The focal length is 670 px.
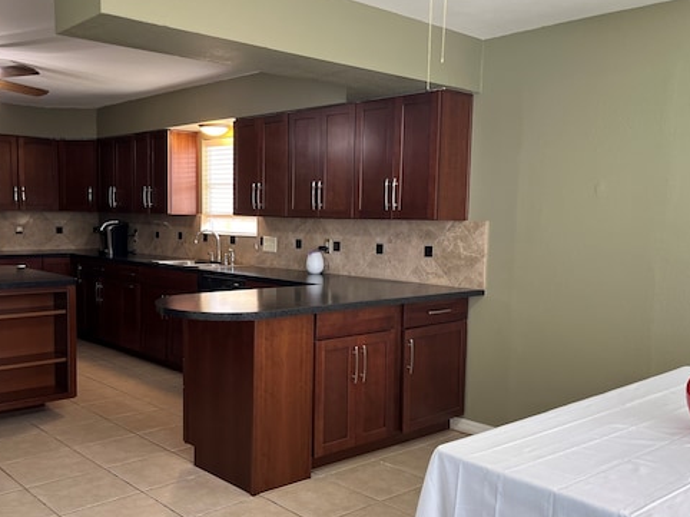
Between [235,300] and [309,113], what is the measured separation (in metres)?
1.84

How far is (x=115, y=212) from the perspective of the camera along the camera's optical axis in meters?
7.16

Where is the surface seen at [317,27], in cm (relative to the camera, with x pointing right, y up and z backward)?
(-14, 112, -330)

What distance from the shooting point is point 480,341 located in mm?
4286

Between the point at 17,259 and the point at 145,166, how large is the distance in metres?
1.64

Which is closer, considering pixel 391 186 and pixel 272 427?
pixel 272 427

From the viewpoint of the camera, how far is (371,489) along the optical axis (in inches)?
133

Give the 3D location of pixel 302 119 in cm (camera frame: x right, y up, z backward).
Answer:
(-31, 100, -484)

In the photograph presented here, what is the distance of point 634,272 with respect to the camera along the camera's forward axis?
3.60m

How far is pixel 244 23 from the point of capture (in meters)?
3.00

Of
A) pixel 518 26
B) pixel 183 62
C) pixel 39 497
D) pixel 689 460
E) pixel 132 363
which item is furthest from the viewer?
pixel 132 363

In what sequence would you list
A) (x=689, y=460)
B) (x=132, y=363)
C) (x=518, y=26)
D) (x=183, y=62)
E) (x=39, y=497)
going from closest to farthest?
(x=689, y=460)
(x=39, y=497)
(x=518, y=26)
(x=183, y=62)
(x=132, y=363)

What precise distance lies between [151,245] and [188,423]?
379 cm

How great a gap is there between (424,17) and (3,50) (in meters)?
2.89

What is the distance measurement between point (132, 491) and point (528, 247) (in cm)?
259

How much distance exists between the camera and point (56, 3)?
9.35ft

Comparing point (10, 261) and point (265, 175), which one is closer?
point (265, 175)

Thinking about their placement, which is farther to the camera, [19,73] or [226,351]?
[19,73]

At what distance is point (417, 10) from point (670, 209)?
1661 millimetres

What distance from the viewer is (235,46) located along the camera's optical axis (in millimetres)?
3060

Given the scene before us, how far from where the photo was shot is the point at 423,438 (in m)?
4.18

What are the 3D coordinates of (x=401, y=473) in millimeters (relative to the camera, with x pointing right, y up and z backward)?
(305, -1164, -3615)

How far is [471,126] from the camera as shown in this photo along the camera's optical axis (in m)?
4.29
